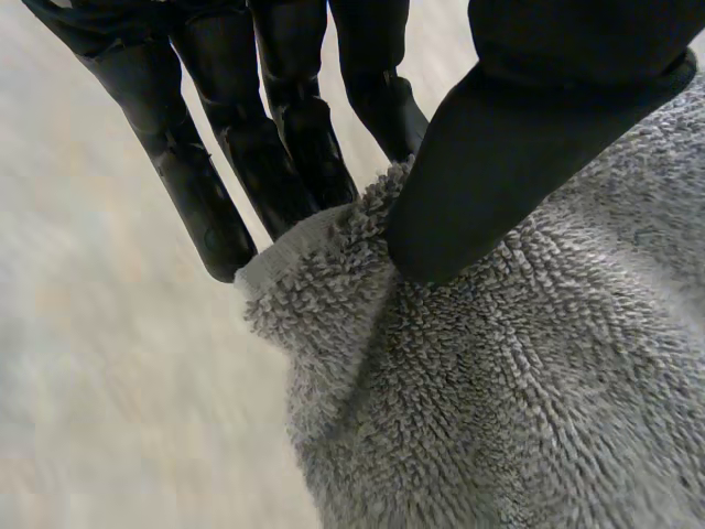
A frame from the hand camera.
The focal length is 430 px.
[request] Going by depth from the camera, is the point at (455, 35) the nearer one relative to the point at (245, 498)? (Y/N)
[reply] N
[request] What's the z-distance of the point at (272, 460) from the camera?
[reply] From the viewpoint of this photo, the point at (272, 460) is 55 cm away.
[request] What's the camera depth reading for the point at (227, 385)?
[reply] From the viewpoint of this photo, the point at (227, 385) is 55 cm away.
